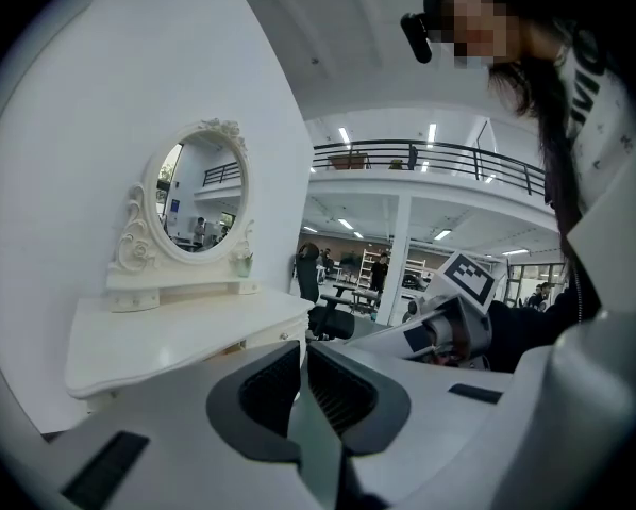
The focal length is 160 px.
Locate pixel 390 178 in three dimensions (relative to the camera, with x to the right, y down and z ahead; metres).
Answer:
(1.319, -1.388, 2.642)

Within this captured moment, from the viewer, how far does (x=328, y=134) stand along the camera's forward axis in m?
4.29

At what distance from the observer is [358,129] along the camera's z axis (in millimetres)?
3868

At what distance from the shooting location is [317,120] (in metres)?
3.88

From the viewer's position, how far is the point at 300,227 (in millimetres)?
1438

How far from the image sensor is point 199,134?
19.29 inches

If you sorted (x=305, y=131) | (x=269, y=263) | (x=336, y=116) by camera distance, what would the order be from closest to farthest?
(x=269, y=263), (x=305, y=131), (x=336, y=116)

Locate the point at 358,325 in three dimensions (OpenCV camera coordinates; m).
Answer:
(0.706, 1.192, 2.560)

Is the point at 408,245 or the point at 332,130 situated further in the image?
the point at 332,130

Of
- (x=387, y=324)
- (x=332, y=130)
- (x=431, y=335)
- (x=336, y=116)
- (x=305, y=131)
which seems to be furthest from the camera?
(x=332, y=130)

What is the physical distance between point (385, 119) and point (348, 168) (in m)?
2.02

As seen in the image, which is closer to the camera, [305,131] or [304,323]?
[304,323]

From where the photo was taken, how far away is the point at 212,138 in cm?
56.4

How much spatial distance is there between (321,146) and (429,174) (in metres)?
2.37

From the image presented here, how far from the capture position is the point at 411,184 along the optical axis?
2.53 meters

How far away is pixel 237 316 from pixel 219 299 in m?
0.18

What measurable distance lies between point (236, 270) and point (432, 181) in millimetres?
3166

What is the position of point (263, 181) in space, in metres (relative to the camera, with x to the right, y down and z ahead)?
(-0.325, -0.445, 0.892)

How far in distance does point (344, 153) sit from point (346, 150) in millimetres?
95

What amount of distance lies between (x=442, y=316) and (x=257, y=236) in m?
0.96

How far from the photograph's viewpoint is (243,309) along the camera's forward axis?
60.5 cm

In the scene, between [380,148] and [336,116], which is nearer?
[380,148]

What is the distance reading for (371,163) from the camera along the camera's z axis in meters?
3.13
